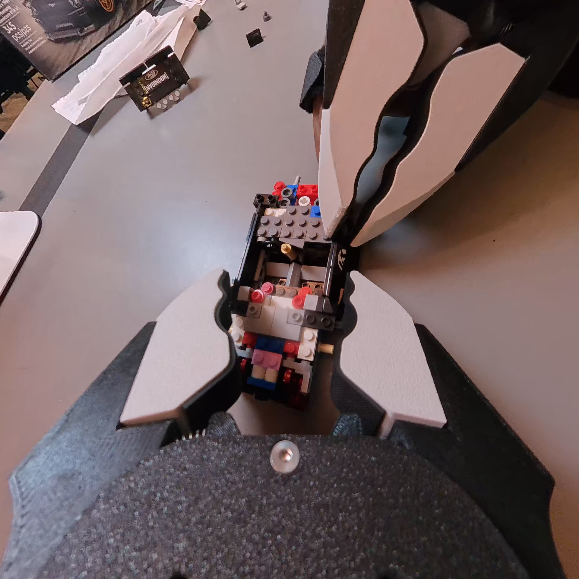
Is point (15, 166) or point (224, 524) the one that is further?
point (15, 166)

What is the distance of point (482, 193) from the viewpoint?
0.147 m

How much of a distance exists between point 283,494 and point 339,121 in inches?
4.96

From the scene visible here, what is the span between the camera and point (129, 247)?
0.694 ft

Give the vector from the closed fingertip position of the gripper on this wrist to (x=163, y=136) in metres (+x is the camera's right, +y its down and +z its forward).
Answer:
(-0.130, -0.150, 0.110)

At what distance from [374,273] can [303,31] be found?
0.281 metres

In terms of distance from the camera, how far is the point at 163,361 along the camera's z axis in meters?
0.073

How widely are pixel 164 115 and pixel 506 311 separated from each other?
35.1cm

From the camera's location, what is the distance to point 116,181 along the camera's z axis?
0.249 meters

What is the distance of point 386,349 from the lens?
0.079 m

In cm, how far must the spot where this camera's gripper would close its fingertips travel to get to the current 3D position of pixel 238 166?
12.5

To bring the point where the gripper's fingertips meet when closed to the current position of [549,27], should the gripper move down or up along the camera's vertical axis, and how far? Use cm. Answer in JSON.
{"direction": "up", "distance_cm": 8.5}

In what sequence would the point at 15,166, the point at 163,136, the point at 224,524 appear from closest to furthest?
1. the point at 224,524
2. the point at 163,136
3. the point at 15,166

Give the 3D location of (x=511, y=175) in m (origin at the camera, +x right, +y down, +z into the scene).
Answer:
(0.133, -0.069, 0.146)

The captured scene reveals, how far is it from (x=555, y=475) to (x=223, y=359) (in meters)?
0.143

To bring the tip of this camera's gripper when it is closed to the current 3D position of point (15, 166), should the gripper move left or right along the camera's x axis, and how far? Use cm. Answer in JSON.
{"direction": "left", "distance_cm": 35.5}

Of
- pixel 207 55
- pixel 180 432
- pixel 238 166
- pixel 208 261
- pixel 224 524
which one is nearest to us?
pixel 224 524

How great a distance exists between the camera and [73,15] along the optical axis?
1.134 ft

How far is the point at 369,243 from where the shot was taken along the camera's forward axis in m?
0.155

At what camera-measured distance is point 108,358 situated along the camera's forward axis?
17.7 cm

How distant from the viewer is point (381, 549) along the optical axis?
0.126 feet

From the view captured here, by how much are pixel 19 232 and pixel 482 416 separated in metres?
0.397

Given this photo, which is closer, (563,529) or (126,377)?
(126,377)

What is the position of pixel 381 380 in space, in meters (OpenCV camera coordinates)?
(0.026, 0.026, 0.069)

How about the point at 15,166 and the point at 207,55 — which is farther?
the point at 15,166

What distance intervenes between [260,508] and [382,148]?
8.22 inches

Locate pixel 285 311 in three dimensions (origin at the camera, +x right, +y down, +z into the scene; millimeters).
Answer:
(-2, 11, 129)
